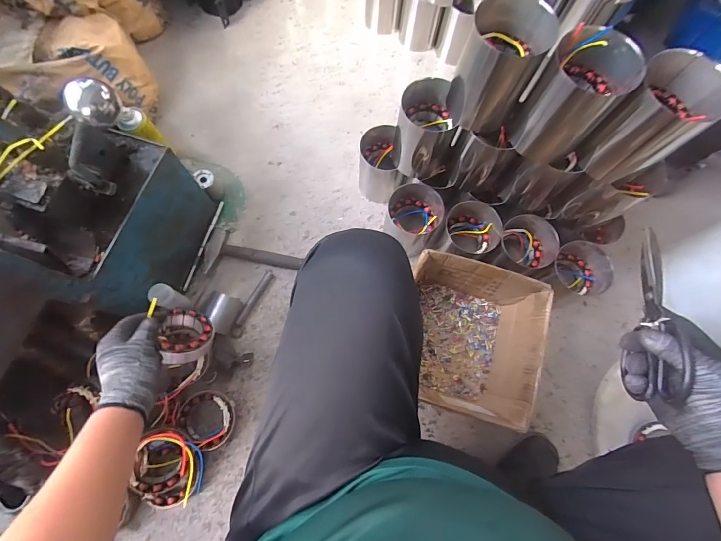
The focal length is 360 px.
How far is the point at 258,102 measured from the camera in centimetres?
102.5

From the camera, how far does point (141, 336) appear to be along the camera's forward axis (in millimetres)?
481

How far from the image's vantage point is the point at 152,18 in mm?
1030

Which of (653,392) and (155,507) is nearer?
(653,392)

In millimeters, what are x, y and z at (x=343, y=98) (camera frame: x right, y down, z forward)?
(-48, -502, 1040)

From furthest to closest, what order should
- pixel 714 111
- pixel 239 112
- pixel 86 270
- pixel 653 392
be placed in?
1. pixel 239 112
2. pixel 86 270
3. pixel 714 111
4. pixel 653 392

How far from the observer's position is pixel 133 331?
49.6cm

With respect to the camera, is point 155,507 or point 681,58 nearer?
point 681,58

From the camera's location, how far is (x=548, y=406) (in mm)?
812

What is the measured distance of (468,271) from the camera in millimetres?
778

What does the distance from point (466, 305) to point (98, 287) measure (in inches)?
29.54

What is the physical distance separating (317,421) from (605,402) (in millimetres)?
719

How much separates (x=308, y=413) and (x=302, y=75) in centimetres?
100.7

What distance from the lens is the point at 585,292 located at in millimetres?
788

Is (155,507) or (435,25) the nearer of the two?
(155,507)

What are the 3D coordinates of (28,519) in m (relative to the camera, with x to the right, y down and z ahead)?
(-0.302, 0.227, 0.324)

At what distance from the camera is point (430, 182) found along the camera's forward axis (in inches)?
37.29

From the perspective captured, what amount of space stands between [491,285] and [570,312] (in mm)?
251

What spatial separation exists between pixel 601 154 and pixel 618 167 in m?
0.04

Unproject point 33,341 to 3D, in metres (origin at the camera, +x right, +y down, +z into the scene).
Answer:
(-0.595, 0.130, 0.648)

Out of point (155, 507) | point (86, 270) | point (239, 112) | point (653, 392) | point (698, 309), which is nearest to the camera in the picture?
point (653, 392)

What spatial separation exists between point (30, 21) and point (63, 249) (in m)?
0.60

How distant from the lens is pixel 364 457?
38.3cm
